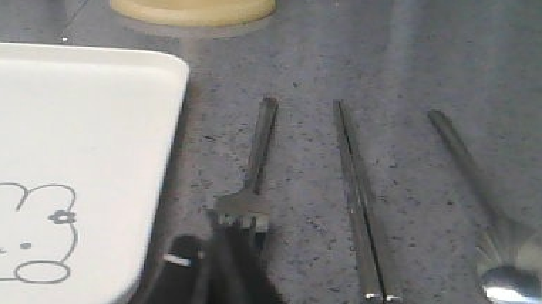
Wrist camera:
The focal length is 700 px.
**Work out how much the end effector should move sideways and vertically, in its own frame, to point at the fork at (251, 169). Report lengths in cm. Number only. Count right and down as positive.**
2.1, 8.2

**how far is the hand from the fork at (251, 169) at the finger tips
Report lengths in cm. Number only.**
22.3

